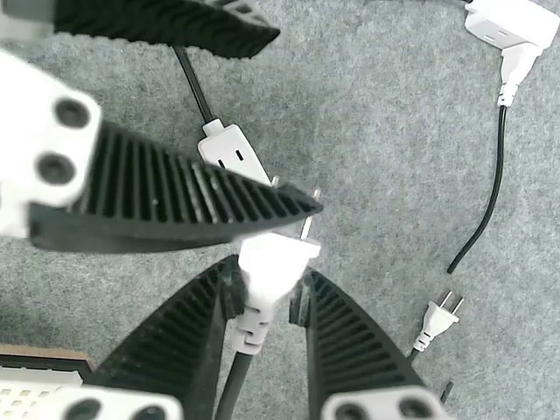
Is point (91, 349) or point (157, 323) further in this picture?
point (91, 349)

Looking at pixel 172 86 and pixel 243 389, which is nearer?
pixel 172 86

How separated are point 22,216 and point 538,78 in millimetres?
346

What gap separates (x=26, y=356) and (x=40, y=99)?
0.252 metres

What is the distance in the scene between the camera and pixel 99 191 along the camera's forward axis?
0.279 ft

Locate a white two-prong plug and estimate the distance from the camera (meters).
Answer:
(273, 261), 0.127 meters

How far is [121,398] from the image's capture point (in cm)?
7.4

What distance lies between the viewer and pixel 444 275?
1.032ft

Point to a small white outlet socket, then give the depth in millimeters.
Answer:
(229,149), 258 millimeters

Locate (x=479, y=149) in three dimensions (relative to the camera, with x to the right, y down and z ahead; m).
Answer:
(0.154, -0.043, 0.300)

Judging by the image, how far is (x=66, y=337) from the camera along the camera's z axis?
267 mm

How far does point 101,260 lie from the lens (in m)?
0.262

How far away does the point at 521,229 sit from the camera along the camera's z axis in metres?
0.322

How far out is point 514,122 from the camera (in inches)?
11.87

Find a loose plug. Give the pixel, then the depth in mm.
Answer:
(437, 321), 310 mm

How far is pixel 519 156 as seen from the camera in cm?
30.8

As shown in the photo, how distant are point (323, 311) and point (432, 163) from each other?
221mm

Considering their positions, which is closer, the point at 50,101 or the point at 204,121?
the point at 50,101

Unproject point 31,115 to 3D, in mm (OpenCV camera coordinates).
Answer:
(-45, -17, 74)

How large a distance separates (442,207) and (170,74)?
21.7cm
